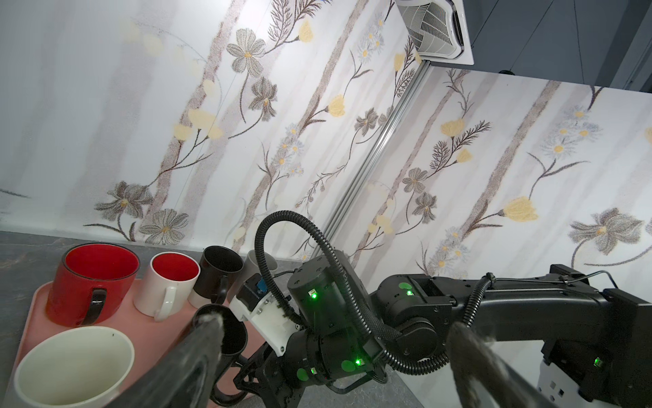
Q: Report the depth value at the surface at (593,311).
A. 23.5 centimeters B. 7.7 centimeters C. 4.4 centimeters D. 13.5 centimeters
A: A.
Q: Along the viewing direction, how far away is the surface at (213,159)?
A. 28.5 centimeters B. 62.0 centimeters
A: B.
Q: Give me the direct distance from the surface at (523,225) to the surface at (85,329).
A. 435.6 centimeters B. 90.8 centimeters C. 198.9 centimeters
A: B.
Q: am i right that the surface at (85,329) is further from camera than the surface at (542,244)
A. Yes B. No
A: B.
